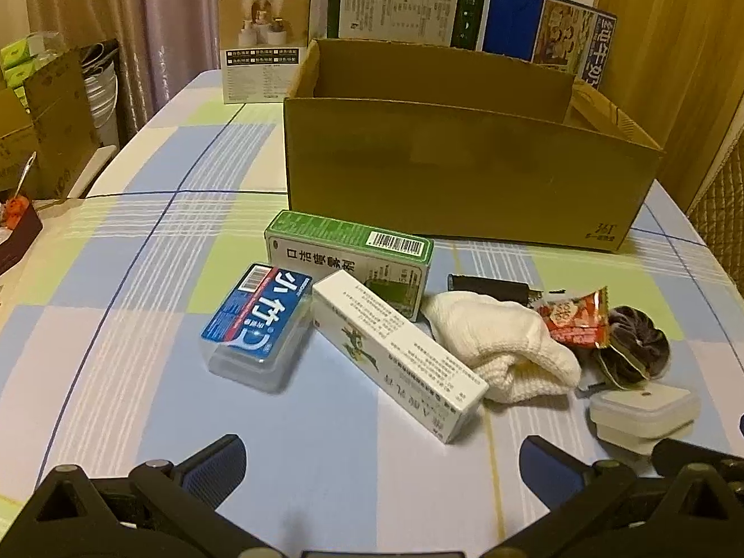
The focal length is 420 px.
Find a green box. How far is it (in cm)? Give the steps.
Pixel: (389, 262)
Edge pixels: (266, 244), (425, 280)
Size in the image = sqrt((425 - 266)**2 + (280 - 244)**2) = 163 px
Actual size ~ 11.3 cm
Distance from the camera = focal length * actual size / size in the image = 420 * 11.3 / 163 = 29.1 cm
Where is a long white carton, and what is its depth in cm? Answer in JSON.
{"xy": [387, 346], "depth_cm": 24.2}
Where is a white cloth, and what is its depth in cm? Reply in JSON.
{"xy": [505, 341], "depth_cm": 24.0}
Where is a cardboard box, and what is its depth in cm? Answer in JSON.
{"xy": [430, 140], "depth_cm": 29.2}
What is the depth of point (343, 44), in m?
0.392
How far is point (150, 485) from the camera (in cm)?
7.9
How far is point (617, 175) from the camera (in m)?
0.315
